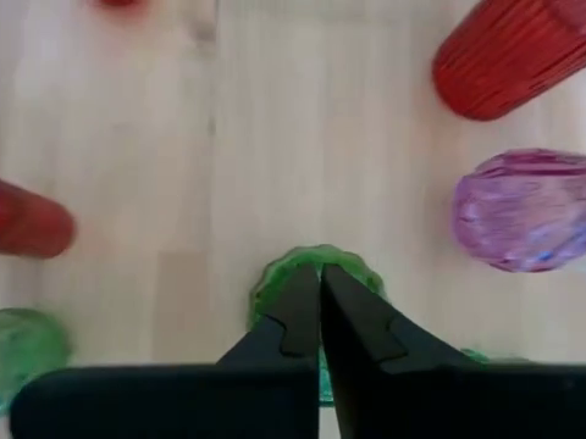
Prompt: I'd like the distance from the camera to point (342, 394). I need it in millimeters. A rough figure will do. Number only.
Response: 80

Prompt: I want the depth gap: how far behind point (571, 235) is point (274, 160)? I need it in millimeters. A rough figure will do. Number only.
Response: 49

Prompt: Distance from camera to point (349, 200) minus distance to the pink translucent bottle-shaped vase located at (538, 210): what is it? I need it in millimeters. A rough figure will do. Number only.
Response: 49

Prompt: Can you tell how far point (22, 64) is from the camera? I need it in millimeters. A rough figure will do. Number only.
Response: 351

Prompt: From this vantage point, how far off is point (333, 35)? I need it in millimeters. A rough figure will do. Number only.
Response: 242

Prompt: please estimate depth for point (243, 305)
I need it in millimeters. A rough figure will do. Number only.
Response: 208

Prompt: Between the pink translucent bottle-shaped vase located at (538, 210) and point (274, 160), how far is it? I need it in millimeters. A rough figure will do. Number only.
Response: 131

